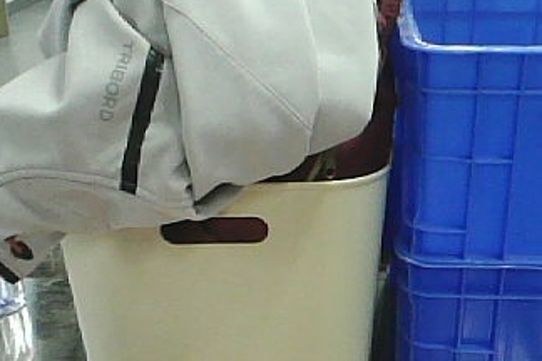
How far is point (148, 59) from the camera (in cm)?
46.0
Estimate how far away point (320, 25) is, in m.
0.521
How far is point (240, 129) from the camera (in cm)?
47.7
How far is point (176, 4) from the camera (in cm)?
45.7
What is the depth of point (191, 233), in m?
0.606
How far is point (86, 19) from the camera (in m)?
0.491
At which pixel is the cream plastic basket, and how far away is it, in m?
(255, 313), 0.626 m
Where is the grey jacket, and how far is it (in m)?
(196, 45), 0.459 m
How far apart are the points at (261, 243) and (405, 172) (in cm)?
12.2
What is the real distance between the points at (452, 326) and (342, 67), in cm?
23.2
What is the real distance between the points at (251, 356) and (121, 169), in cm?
21.5
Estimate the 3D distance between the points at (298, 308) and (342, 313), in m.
0.034
